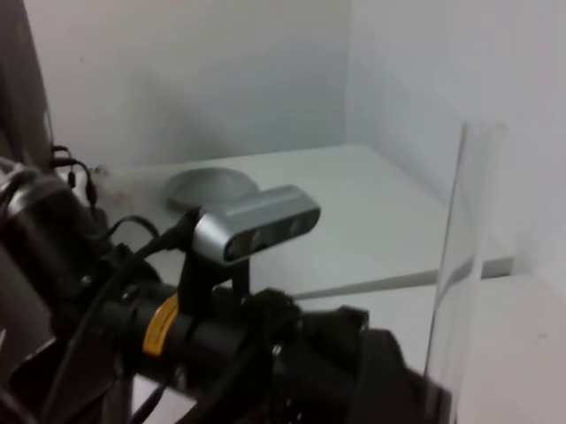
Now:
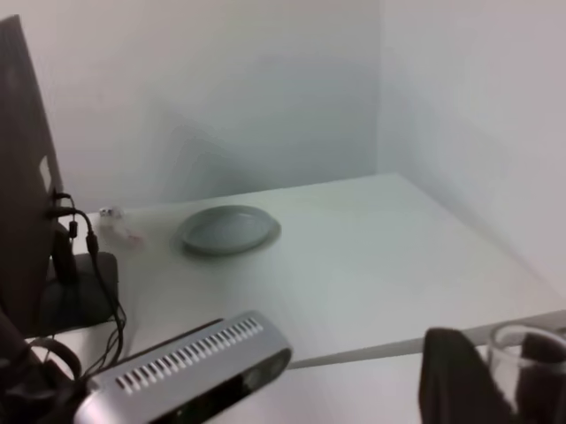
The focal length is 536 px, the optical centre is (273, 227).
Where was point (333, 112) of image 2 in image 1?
[305, 86]
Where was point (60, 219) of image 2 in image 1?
[59, 170]
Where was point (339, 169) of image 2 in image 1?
[308, 140]
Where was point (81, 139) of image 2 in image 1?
[63, 102]
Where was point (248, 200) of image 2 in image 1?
[228, 163]
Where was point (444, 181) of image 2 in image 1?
[406, 151]
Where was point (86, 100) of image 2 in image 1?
[69, 63]
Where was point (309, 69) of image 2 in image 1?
[285, 44]
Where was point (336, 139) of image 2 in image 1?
[307, 112]
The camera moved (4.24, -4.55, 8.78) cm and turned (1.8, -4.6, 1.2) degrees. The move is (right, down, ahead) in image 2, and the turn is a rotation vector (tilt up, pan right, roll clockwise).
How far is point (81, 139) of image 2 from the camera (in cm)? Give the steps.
Same point in image 1: (63, 102)
Lens distortion: small
With the camera's turn undone = (63, 102) rotated by (-1.8, 4.6, -1.2) degrees = (110, 127)
Disparity in x = 110 - 81 = 29 px
Pixels from centre = 110 - 273 = -163 px
Depth = (focal length × move right - pixels from centre × move ahead) / disparity = (536 × 4.24 - (-163) × 8.78) / 29 = (2272.64 - (-1431.14)) / 29 = 3703.78 / 29 = 127.7 cm
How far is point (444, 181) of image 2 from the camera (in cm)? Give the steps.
Same point in image 1: (406, 151)
Lens distortion: small
With the camera's turn undone = (406, 151) rotated by (-1.8, 4.6, -1.2) degrees = (451, 163)
Disparity in y = 163 - 181 = -18 px
Pixels from centre = 163 - 227 = -64 px
Depth = (focal length × move down - pixels from centre × move ahead) / disparity = (536 × (-4.55) - (-64) × 8.78) / (-18) = (-2438.8 - (-561.92)) / (-18) = -1876.88 / (-18) = 104.3 cm
